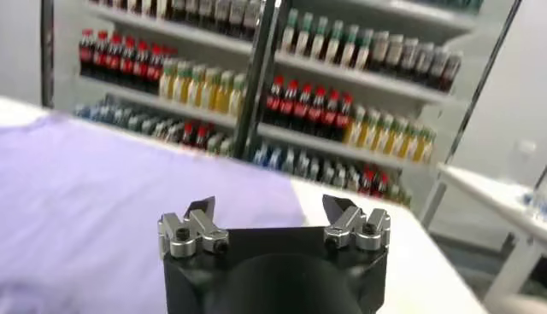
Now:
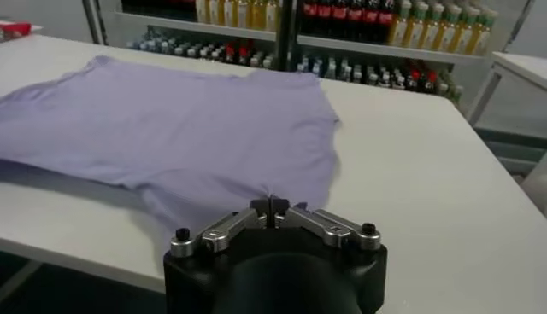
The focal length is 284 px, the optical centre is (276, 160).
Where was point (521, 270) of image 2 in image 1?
out of view
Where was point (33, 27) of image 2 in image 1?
out of view
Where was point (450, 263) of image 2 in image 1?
out of view
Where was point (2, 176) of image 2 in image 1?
out of view
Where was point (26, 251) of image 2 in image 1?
out of view
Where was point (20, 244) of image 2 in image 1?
out of view
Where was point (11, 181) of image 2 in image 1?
out of view
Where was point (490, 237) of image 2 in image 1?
out of view
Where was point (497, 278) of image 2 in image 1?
out of view
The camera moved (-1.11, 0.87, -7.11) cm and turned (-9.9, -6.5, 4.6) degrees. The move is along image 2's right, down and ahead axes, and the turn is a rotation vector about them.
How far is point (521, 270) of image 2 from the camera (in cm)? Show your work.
Same point in image 1: out of view, so can't triangulate
Depth by eye ≈ 29.8 cm
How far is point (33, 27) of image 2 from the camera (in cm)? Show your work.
Same point in image 1: out of view, so can't triangulate
Depth by eye ≈ 87.5 cm
